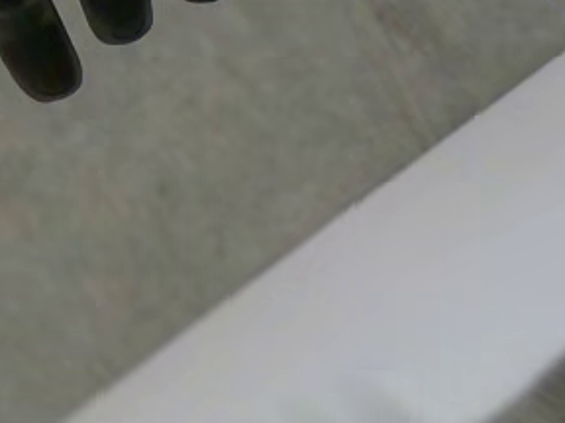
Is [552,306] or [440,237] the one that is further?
[440,237]

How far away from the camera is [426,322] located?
0.413 metres

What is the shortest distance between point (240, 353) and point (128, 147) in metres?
0.180

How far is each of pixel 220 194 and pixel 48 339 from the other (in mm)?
171

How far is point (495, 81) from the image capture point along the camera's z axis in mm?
666

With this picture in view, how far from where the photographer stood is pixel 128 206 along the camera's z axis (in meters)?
0.597

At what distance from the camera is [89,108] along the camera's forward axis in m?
0.579

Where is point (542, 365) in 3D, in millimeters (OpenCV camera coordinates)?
(114, 67, 325)

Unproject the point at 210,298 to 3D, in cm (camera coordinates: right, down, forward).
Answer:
(-5.6, 7.1, 62.2)

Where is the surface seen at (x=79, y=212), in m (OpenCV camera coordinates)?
(-0.149, 0.002, 0.587)

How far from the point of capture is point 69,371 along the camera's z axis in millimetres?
601

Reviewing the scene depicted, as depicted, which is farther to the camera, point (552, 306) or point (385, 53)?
point (385, 53)

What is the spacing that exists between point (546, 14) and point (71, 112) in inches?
15.97

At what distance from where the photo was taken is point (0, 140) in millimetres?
566

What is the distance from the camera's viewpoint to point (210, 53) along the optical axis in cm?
59.8

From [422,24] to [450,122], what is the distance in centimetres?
8.4

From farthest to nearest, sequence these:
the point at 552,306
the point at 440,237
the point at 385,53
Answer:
the point at 385,53 > the point at 440,237 > the point at 552,306

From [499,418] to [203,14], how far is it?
39.3cm

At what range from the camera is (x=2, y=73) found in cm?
56.1

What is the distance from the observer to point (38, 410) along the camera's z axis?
0.598 metres

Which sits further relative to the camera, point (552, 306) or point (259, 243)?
point (259, 243)

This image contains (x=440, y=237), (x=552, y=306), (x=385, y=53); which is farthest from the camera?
(x=385, y=53)
